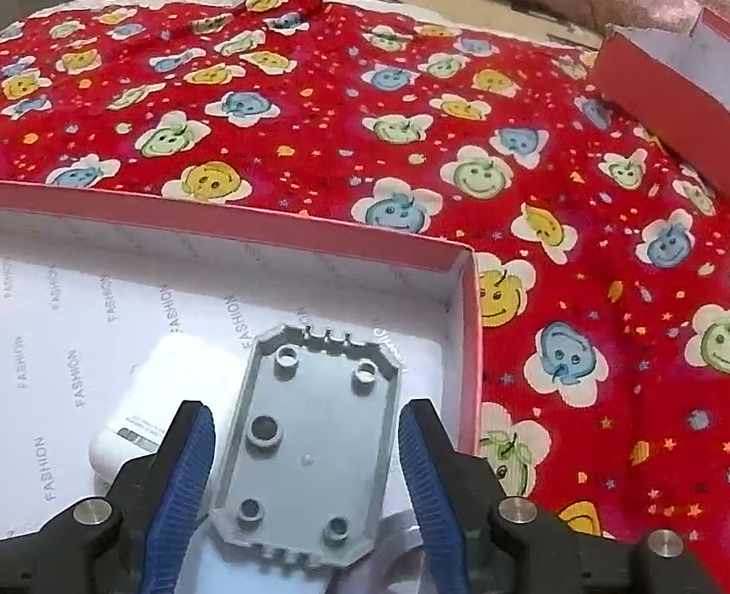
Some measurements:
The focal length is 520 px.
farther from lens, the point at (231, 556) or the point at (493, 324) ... The point at (493, 324)
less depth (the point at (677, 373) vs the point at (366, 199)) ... The point at (677, 373)
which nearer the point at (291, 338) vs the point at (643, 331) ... The point at (291, 338)
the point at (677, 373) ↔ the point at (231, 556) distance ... 17.3 centimetres
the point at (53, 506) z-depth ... 13.6 centimetres
